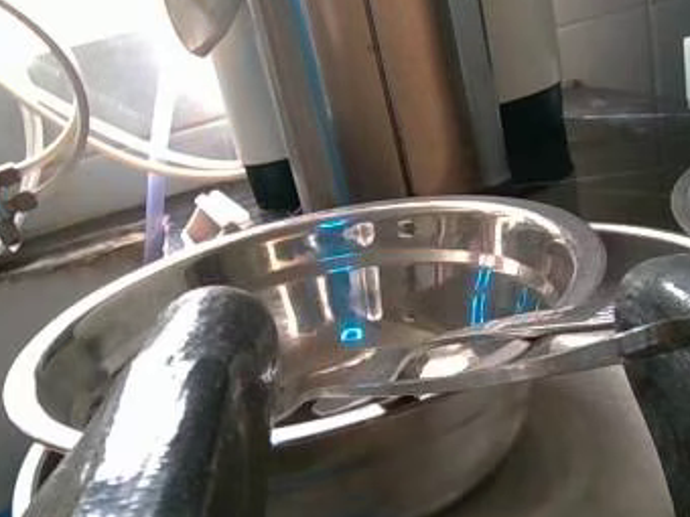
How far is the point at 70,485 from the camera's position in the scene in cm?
6.2

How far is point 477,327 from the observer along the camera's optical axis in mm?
180

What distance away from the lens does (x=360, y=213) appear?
24.4 cm

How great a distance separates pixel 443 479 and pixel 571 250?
0.063 meters

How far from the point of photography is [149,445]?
0.207 feet

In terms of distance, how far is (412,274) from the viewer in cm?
23.2

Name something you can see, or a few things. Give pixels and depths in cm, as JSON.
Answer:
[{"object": "bowl", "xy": [327, 341], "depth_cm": 23.4}]

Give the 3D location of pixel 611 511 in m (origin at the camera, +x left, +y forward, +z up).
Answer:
(-0.056, 0.163, -0.053)

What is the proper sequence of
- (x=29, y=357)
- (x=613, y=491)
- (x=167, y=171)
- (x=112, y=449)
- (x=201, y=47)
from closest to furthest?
(x=112, y=449), (x=613, y=491), (x=29, y=357), (x=201, y=47), (x=167, y=171)

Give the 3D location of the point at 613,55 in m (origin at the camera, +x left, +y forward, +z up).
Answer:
(-0.220, 0.671, 0.166)

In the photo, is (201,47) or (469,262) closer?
(469,262)

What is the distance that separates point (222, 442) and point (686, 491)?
0.049 meters

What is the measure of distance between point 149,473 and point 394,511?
12.3 cm

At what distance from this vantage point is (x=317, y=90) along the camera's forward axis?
381 millimetres

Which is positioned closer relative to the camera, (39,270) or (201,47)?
(201,47)

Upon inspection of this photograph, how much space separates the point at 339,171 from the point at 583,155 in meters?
0.152

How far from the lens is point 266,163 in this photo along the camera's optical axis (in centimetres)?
49.4

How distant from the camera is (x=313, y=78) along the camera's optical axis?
38.0cm
